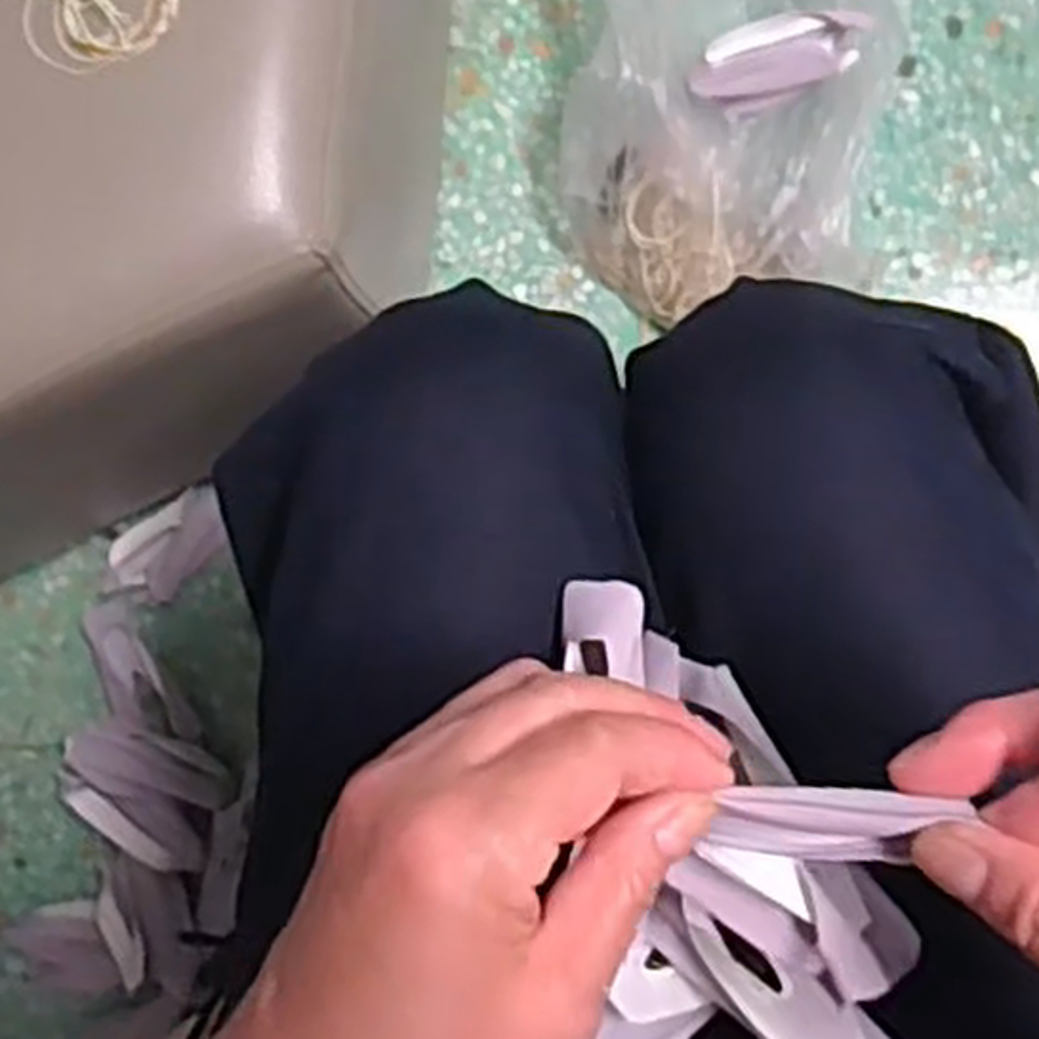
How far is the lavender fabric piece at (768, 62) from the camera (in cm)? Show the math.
Endpoints: (688, 88), (871, 25)
Physical size ≈ 12.2 cm
Apparent size = √((871 - 688)² + (88 - 25)²) = 194 px
Focal length ≈ 1350 px
Depth = focal length × physical size / apparent size = 1350 × 12.2 / 194 = 84.9 cm
